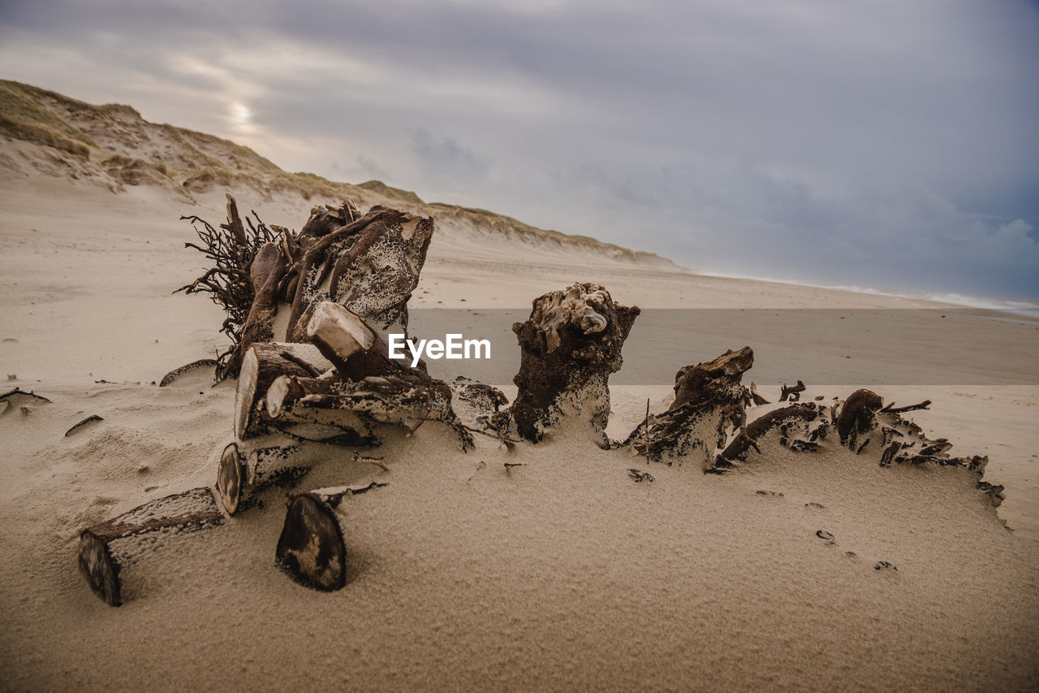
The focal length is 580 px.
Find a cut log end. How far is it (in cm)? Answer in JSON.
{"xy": [312, 544], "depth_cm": 108.3}
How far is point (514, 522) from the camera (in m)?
1.185
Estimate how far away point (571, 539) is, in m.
1.165
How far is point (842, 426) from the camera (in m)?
1.516
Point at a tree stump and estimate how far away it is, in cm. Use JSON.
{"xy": [568, 358], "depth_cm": 136.7}
